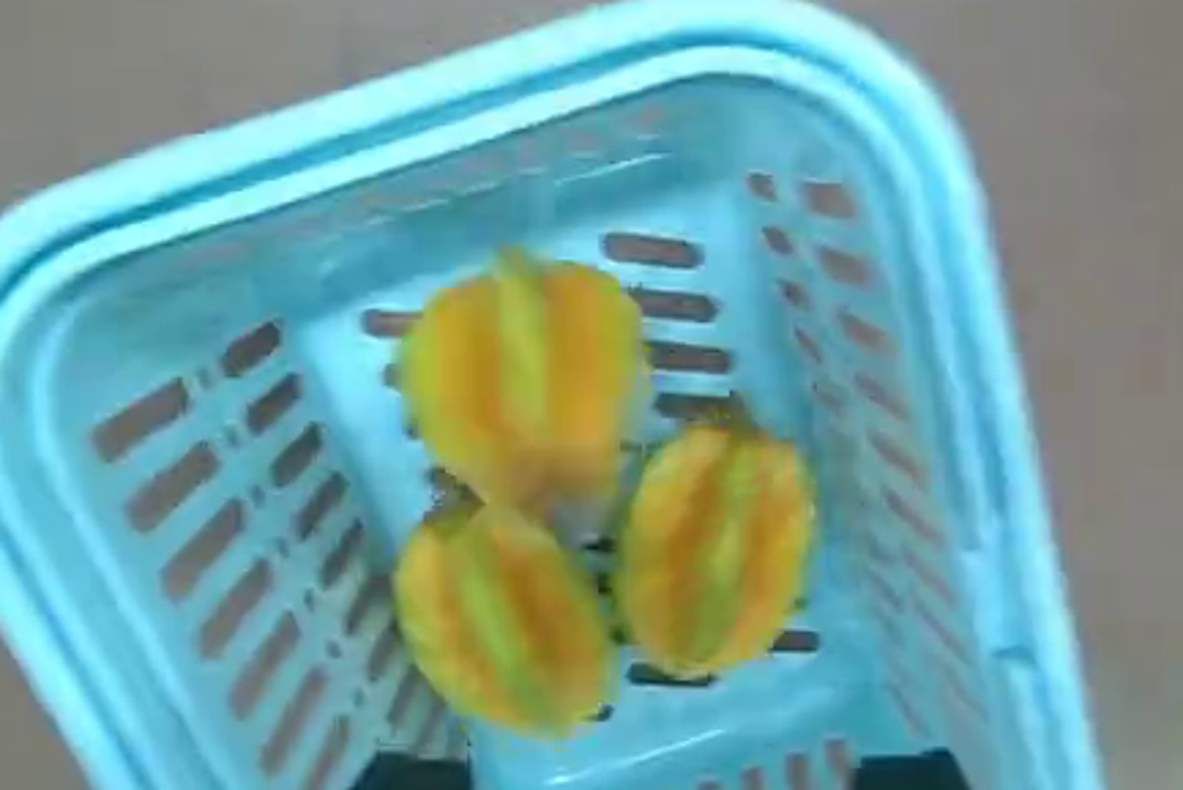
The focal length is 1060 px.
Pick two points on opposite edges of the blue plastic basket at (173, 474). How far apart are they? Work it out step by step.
Actual size ≈ 23.2 cm
Edge pixels: (76, 756), (1033, 455)
Size in pixels = √((1033 − 76)² + (756 − 455)²) = 1003 px
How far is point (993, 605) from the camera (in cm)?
27.1
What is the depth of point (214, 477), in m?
0.300
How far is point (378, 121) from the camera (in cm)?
20.9
